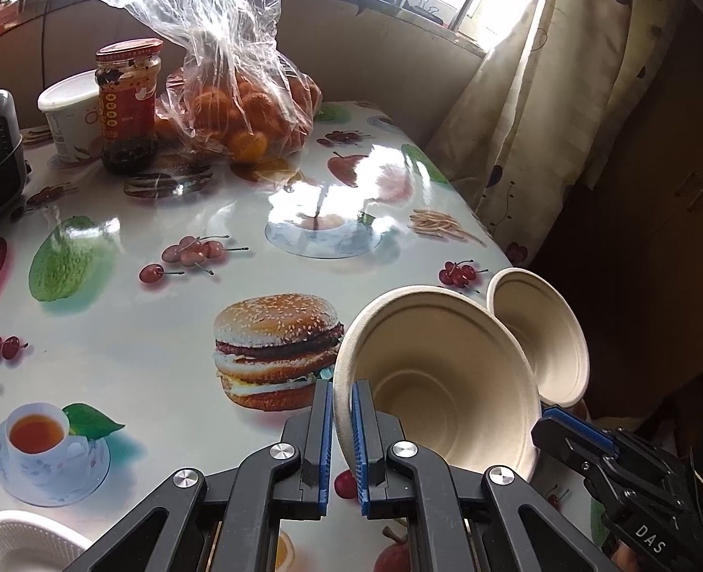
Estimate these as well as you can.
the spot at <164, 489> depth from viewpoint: 5.4 cm.
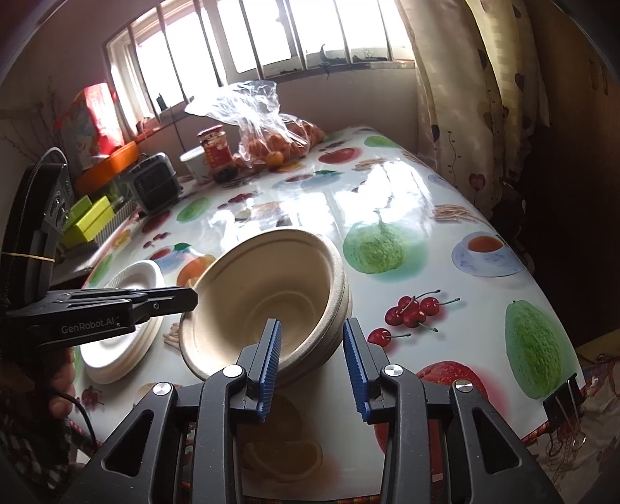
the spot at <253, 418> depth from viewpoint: 6.3 cm.
